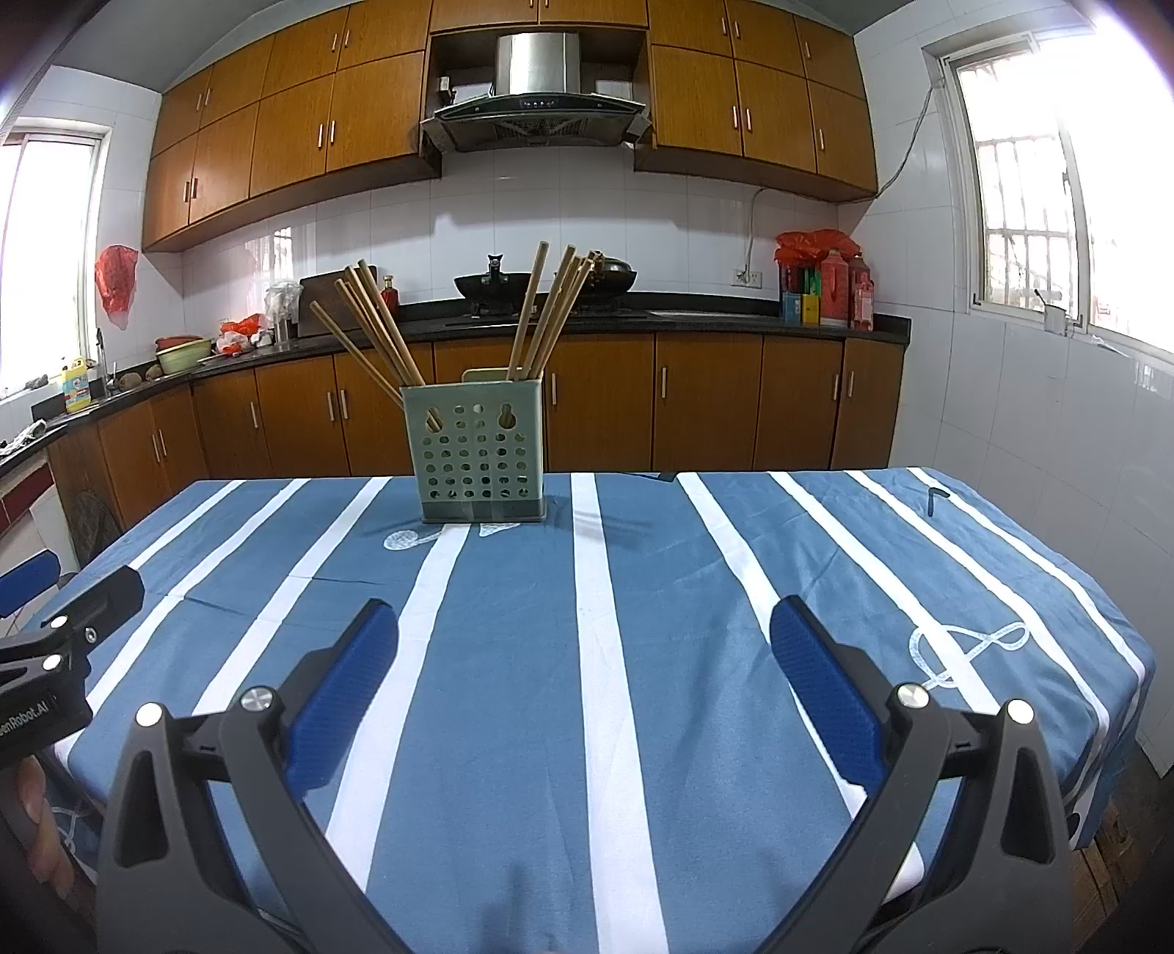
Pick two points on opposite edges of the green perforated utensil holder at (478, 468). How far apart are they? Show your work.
Actual size ~ 13.1 cm
Edges: (410, 448), (542, 444)
Apparent size = sqrt((542 - 410)**2 + (448 - 444)**2) = 132 px
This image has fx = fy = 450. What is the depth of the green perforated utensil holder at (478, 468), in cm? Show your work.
Depth = focal length * actual size / apparent size = 450 * 13.1 / 132 = 44.7 cm
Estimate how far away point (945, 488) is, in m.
0.523
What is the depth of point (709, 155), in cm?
146.6
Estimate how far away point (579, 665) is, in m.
0.273
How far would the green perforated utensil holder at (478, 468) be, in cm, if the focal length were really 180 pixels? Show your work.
Depth = focal length * actual size / apparent size = 180 * 13.1 / 132 = 17.9 cm
